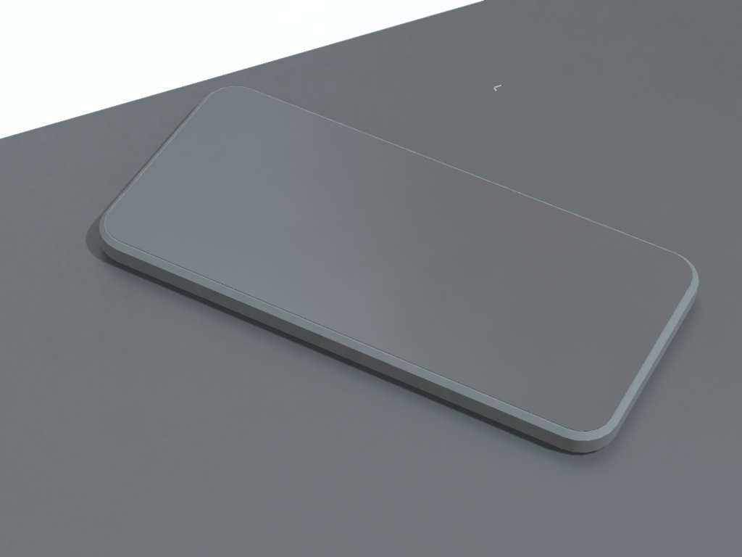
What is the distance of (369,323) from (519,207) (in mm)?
64

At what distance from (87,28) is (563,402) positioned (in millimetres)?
601

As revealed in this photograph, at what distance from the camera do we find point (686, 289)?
64.0 cm

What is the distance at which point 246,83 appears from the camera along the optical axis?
0.704 metres

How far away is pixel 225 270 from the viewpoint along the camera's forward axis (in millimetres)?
639

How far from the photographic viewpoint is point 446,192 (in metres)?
0.663

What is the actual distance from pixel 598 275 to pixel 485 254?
0.108 ft

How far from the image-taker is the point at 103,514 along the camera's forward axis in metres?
0.589

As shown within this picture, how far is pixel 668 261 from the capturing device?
2.122ft

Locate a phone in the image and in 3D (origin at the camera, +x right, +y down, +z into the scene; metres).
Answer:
(405, 265), at (0.010, -0.004, 0.642)

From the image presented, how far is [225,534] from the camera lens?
0.586 metres

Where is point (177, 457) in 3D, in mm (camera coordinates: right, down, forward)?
(-51, 47, 603)

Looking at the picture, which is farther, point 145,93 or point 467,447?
point 145,93

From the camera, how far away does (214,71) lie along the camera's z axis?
1215mm

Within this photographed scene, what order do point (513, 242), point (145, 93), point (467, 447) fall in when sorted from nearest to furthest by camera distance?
point (467, 447), point (513, 242), point (145, 93)

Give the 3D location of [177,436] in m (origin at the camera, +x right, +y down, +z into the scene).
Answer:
(-0.052, 0.042, 0.608)

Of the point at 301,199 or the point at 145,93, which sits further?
the point at 145,93

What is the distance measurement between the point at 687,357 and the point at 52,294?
17.9cm
